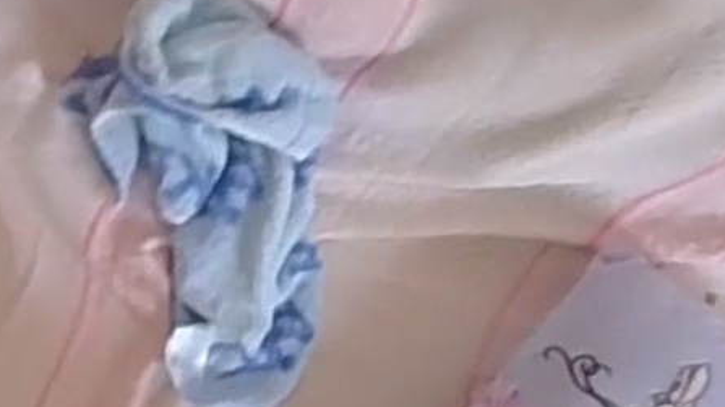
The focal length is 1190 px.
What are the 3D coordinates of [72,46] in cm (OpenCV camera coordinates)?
(-21.2, -11.5, 89.2)

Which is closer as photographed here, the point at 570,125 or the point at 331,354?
the point at 570,125

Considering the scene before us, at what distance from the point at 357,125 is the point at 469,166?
9.1 cm

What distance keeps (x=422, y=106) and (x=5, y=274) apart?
32.8 centimetres

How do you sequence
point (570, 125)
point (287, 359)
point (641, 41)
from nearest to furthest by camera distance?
point (641, 41) → point (570, 125) → point (287, 359)

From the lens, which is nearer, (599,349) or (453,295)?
(599,349)

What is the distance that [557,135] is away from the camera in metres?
0.799

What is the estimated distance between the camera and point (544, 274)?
0.898m

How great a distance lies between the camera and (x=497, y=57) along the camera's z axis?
2.507 feet

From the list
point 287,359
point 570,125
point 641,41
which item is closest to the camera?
point 641,41

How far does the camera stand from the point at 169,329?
861mm

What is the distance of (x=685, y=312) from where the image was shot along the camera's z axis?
817mm

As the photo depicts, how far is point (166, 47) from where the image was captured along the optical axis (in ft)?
2.617

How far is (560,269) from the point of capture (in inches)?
35.39

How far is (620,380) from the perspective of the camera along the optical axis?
0.805 meters

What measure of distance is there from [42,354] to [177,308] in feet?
0.352

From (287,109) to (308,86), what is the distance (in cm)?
2.2

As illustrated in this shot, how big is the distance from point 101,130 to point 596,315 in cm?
36.9

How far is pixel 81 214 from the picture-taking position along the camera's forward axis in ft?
2.900

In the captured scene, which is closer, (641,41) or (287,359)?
(641,41)

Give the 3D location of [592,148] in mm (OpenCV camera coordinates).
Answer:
(153, -37, 789)

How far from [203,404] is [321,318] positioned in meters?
0.104

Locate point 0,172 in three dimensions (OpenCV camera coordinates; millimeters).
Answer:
(-261, -22, 881)
